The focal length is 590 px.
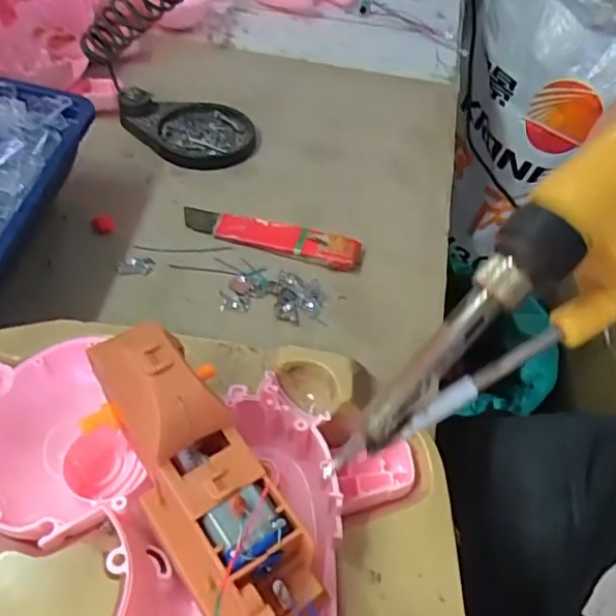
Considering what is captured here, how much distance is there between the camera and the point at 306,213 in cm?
36.4

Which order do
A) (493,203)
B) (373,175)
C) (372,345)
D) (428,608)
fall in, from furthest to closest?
(493,203)
(373,175)
(372,345)
(428,608)

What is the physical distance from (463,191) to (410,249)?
19.92 inches

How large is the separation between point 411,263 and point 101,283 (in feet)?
0.570

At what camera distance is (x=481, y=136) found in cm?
79.6

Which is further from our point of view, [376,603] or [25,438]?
[25,438]

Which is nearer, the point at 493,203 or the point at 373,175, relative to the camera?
the point at 373,175

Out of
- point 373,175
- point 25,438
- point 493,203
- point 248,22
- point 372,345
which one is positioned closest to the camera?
point 25,438

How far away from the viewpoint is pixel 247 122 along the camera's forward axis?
422mm

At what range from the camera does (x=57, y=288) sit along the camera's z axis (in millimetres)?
315

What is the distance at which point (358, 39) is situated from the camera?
55.0 cm

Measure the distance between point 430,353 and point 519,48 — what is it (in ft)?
2.206

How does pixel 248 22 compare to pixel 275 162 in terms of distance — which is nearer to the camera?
pixel 275 162

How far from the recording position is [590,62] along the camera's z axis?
0.662 metres

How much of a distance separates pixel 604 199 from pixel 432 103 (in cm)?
36.3

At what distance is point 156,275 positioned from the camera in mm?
320

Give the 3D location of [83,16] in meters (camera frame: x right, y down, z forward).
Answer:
(-0.176, -0.229, 0.466)

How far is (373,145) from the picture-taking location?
16.35 inches

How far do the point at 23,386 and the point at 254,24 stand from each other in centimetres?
44.1

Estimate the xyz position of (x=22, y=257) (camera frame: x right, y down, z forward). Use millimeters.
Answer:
(-154, -27, 321)

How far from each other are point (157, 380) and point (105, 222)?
0.691 ft

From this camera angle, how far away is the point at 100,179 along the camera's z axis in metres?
0.374

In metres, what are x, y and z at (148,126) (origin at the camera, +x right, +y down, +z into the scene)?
(-0.108, -0.123, 0.402)
